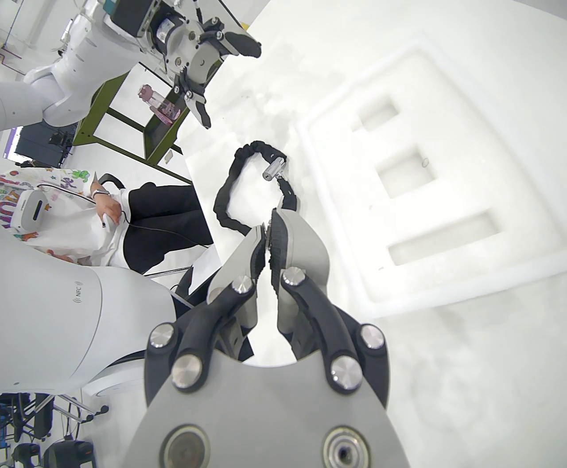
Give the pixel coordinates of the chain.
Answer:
[229,195]

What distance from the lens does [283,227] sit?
0.362ft

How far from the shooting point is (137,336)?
0.39m

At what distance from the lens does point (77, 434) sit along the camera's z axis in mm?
2050

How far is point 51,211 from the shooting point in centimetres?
72.0

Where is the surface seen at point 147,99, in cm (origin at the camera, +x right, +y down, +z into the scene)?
(-63.6, -65.1, 106.9)

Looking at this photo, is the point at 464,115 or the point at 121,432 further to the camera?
the point at 121,432

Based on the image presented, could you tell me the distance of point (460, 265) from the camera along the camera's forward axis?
184 mm

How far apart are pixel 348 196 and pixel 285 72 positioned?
0.35m

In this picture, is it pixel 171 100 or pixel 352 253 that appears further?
pixel 171 100

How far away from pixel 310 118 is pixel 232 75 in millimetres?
393

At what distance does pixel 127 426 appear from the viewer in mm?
1598

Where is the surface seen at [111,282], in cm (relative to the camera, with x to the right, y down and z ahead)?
(-30.2, 10.8, 39.7)

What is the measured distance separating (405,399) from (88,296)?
1.539 feet

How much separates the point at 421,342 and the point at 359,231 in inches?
5.43

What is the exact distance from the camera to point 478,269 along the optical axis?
0.572 feet

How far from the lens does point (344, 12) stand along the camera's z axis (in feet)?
1.23

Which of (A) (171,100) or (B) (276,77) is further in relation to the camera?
(A) (171,100)
